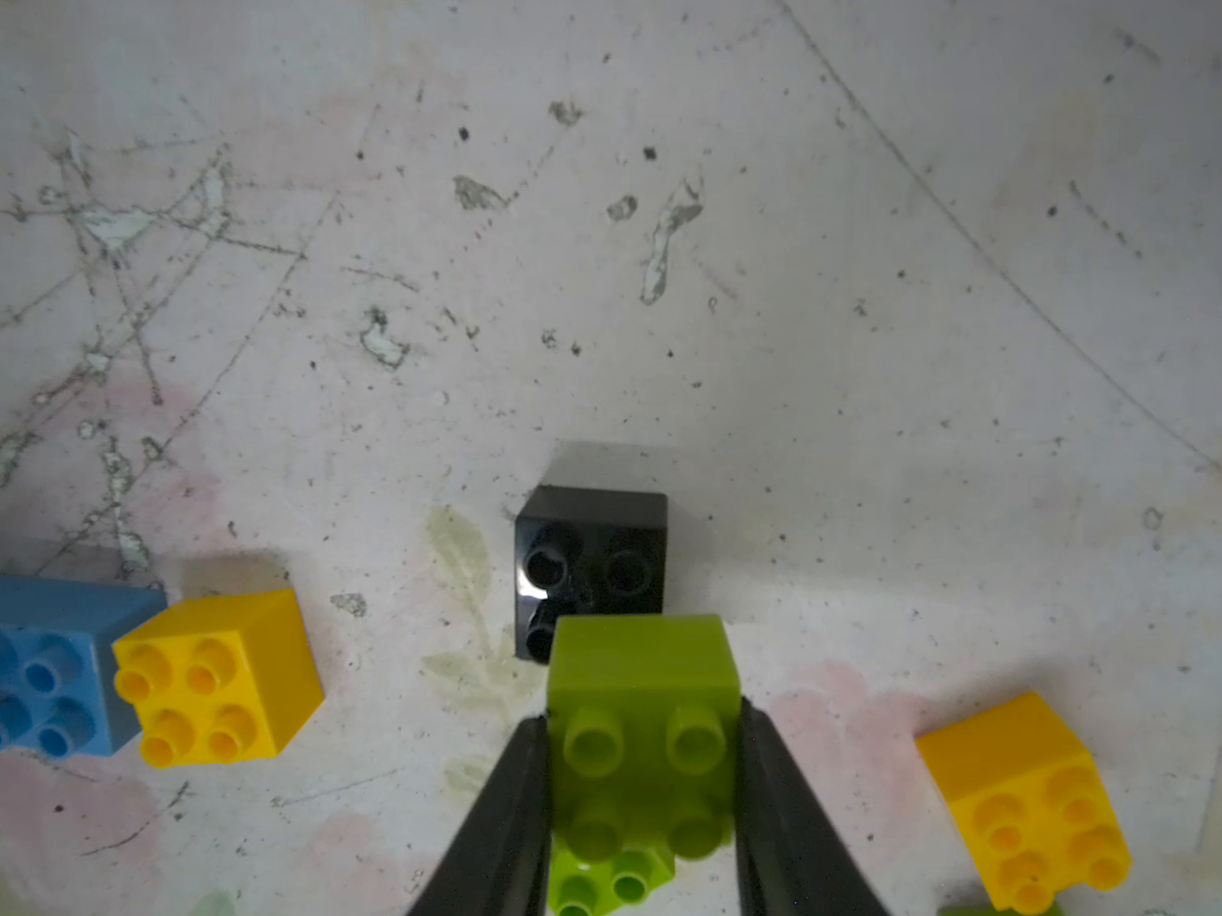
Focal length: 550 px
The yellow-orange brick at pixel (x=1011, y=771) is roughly 1.2 in across.
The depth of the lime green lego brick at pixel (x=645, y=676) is 3.6 in.
